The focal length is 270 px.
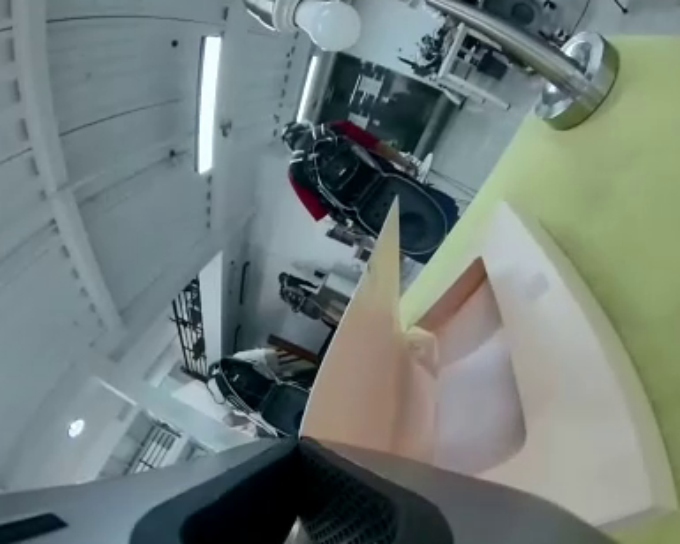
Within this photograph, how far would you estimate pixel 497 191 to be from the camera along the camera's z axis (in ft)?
1.55

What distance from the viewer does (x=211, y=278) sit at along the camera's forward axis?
4.40 metres

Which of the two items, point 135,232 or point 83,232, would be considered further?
point 135,232

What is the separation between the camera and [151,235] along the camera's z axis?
248.8 cm

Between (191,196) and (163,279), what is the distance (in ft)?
3.60

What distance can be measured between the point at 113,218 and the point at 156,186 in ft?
1.91

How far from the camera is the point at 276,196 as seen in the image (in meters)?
4.60

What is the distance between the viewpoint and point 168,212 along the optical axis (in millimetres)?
2646

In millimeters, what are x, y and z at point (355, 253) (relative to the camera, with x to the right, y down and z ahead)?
(274, -321, 4615)

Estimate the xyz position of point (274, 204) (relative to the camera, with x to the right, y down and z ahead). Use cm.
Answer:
(-115.0, -124.2, 468.6)

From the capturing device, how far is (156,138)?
2025 mm

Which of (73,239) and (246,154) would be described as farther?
(246,154)

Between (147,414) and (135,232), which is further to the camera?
(135,232)

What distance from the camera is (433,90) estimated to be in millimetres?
4977

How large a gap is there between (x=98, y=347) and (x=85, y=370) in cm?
28.8

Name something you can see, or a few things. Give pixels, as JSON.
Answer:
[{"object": "top cover", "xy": [357, 350]}]

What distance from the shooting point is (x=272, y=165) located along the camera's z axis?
4.30 metres

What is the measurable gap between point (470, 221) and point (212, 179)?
3.52m
